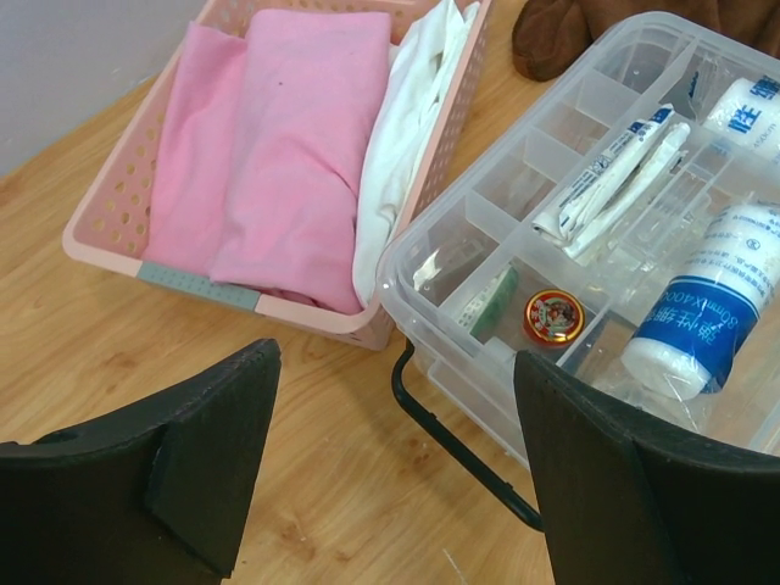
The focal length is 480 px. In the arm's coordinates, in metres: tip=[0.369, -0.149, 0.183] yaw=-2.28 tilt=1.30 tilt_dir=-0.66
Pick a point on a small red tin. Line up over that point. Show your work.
Small red tin: at (553, 322)
Going straight down, the gripper lands at: (436, 431)
Gap right in the image ~ 0.058 m
Gap up in the image ~ 0.030 m
Image right, in the arm's axes = (cos(yaw), sin(yaw)) = (cos(-2.28), sin(-2.28)) = (-0.651, -0.759)
Image up, in the arm's axes = (-sin(yaw), cos(yaw)) = (0.759, -0.651)
Move = gap right * image right + gap up * image up = 0.058 * (-0.651, -0.759) + 0.030 * (0.759, -0.651) = (-0.015, -0.064) m
Goal = tip + move = (0.369, -0.149) + (-0.015, -0.064) = (0.354, -0.213) m
Length of the move = sqrt((-0.015)**2 + (-0.064)**2) = 0.066 m
Lined up to begin with (within 0.02 m)? 0.066 >= 0.02, so no
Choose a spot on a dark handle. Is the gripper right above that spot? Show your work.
Dark handle: at (427, 419)
Going straight down, the gripper lands at: (436, 431)
Gap right in the image ~ -0.005 m
Gap up in the image ~ 0.007 m
Image right, in the arm's axes = (cos(yaw), sin(yaw)) = (cos(-2.28), sin(-2.28)) = (-0.651, -0.759)
Image up, in the arm's axes = (-sin(yaw), cos(yaw)) = (0.759, -0.651)
Move = gap right * image right + gap up * image up = -0.005 * (-0.651, -0.759) + 0.007 * (0.759, -0.651) = (0.009, -0.001) m
Goal = tip + move = (0.369, -0.149) + (0.009, -0.001) = (0.378, -0.150) m
Length of the move = sqrt(0.009**2 + (-0.001)**2) = 0.009 m
Lined up (within 0.02 m)? 0.009 < 0.02, so yes
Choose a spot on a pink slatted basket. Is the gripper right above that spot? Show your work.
Pink slatted basket: at (106, 232)
Going straight down, the gripper lands at: (436, 431)
Gap right in the image ~ -0.214 m
Gap up in the image ~ 0.121 m
Image right, in the arm's axes = (cos(yaw), sin(yaw)) = (cos(-2.28), sin(-2.28)) = (-0.651, -0.759)
Image up, in the arm's axes = (-sin(yaw), cos(yaw)) = (0.759, -0.651)
Move = gap right * image right + gap up * image up = -0.214 * (-0.651, -0.759) + 0.121 * (0.759, -0.651) = (0.231, 0.084) m
Goal = tip + move = (0.369, -0.149) + (0.231, 0.084) = (0.600, -0.065) m
Length of the move = sqrt(0.231**2 + 0.084**2) = 0.246 m
Lined up (within 0.02 m)? 0.246 >= 0.02, so no
